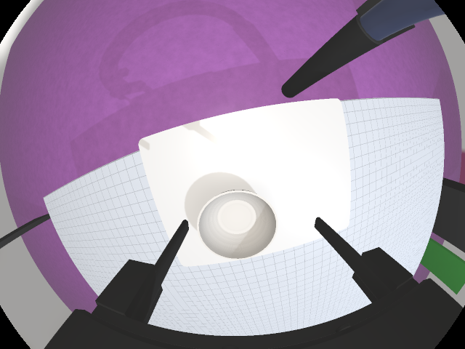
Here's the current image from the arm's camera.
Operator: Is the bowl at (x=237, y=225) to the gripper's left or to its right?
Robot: Left.
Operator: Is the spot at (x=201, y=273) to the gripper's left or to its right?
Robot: Left.
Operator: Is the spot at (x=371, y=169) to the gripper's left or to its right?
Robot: Right.
